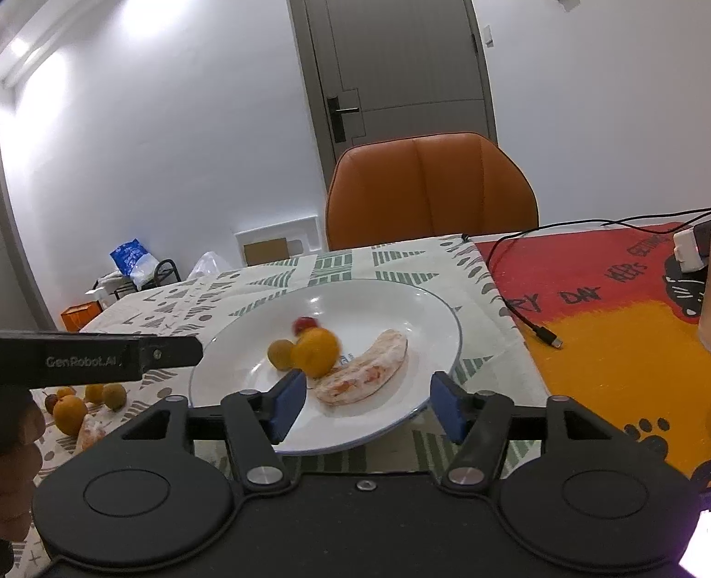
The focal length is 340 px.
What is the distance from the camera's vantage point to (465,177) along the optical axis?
28.89 inches

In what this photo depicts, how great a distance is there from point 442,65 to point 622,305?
155.9 cm

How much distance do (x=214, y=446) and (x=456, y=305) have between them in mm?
245

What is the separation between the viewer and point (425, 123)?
4.920ft

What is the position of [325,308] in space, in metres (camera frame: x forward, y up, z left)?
(0.328, -0.018, 0.029)

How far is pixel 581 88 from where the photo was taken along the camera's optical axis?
27.91 inches

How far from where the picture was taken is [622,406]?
17.2cm

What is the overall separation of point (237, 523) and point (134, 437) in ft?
0.139

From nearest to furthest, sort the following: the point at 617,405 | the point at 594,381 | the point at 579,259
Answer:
the point at 617,405, the point at 594,381, the point at 579,259

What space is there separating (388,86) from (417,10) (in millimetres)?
458

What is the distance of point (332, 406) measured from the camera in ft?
0.762

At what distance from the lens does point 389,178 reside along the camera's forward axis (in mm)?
737

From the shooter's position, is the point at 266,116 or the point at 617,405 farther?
the point at 266,116

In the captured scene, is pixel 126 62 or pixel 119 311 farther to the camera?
pixel 126 62

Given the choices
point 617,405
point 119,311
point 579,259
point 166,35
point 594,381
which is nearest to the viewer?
point 617,405

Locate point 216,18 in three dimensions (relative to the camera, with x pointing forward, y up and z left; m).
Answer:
(1.274, 1.425, 0.746)

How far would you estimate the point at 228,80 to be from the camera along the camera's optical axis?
1435mm

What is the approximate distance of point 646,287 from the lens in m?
0.284

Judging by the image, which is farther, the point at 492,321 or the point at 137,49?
the point at 137,49

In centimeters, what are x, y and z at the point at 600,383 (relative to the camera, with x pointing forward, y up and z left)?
(19.7, -6.9, -17.9)

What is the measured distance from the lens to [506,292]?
344 millimetres

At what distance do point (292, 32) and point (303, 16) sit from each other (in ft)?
0.339

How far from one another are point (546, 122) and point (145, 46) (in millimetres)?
2074
